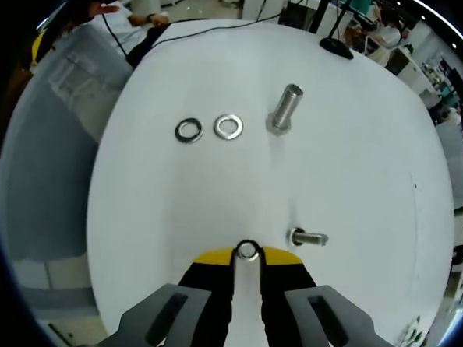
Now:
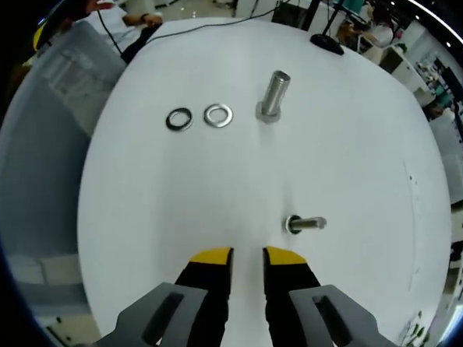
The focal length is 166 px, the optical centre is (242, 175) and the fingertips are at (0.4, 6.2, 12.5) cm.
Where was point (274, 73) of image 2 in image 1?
[287, 87]
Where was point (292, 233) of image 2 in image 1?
[295, 244]
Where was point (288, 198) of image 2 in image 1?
[294, 211]
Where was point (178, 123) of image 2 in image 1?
[187, 134]
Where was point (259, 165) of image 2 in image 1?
[267, 178]
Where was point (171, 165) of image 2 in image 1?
[181, 177]
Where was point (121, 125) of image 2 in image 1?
[129, 135]
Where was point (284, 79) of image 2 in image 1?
[296, 94]
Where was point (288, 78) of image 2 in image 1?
[300, 93]
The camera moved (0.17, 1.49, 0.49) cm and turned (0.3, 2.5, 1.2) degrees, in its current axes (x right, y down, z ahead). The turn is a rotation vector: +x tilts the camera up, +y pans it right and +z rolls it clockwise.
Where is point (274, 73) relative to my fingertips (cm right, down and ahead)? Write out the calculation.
In image 1: (287, 87)
Lens distortion: too large to triangulate
Estimated depth ≈ 13.8 cm
Right of the camera ≈ 3.1 cm
Down from the camera ≈ -10.0 cm
Offset = (right, down, depth) − fingertips = (3.1, -10.0, 13.8) − (0.4, 6.2, 12.5) = (2.7, -16.2, 1.3) cm
Between the fingers? no
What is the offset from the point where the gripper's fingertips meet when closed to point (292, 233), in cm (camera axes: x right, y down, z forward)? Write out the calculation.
In image 1: (295, 244)
Lens distortion: too large to triangulate
Estimated depth ≈ 15.1 cm
Right of the camera ≈ 4.9 cm
Down from the camera ≈ 5.7 cm
Offset = (right, down, depth) − fingertips = (4.9, 5.7, 15.1) − (0.4, 6.2, 12.5) = (4.5, -0.5, 2.6) cm
Between the fingers? no
